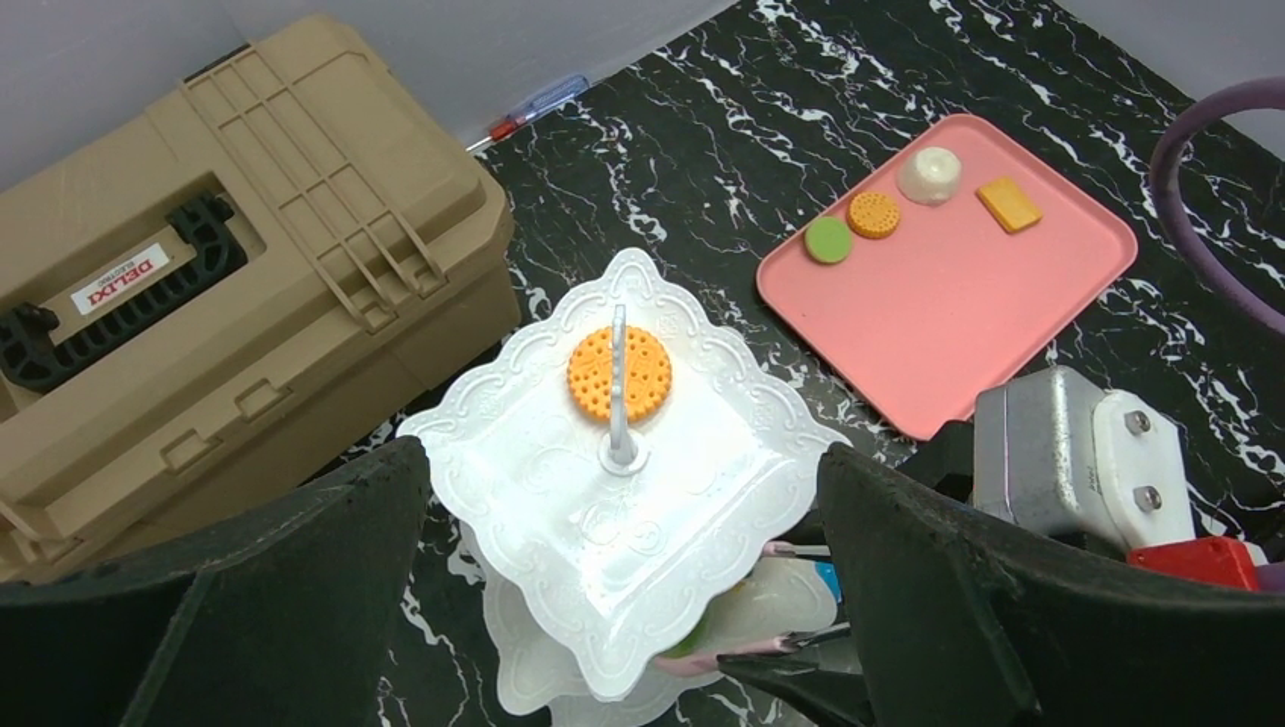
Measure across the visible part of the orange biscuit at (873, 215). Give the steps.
Real size ≈ 4.7 cm
Opposite edges: (849, 215), (899, 215)
Apparent size = 899 - 849 = 50 px
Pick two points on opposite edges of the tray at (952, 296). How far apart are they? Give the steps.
Real size ≈ 22.1 cm
Opposite edges: (867, 179), (1032, 355)
Apparent size = √((1032 - 867)² + (355 - 179)²) = 241 px
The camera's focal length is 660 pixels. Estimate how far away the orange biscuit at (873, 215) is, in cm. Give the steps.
Depth = focal length · real size / apparent size = 660 · 4.7 / 50 = 62.0 cm
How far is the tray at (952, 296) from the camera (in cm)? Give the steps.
Depth = focal length · real size / apparent size = 660 · 22.1 / 241 = 60.5 cm
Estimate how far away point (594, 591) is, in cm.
26.6
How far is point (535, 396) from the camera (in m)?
0.297
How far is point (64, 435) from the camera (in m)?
0.347
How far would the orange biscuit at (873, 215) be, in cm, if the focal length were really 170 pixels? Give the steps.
Depth = focal length · real size / apparent size = 170 · 4.7 / 50 = 16.0 cm
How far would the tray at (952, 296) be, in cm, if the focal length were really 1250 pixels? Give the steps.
Depth = focal length · real size / apparent size = 1250 · 22.1 / 241 = 114.6 cm
